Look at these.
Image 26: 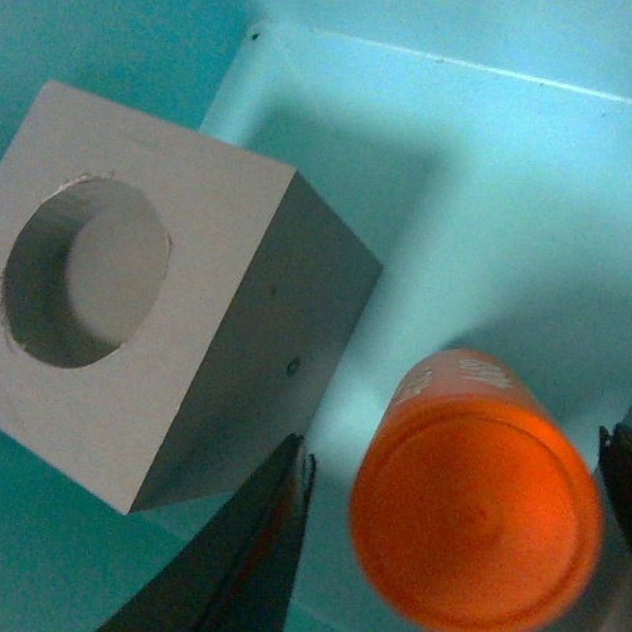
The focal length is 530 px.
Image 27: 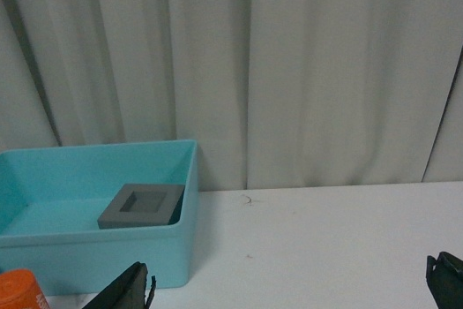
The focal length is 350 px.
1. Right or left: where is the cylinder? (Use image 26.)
Right
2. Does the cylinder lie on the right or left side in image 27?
Left
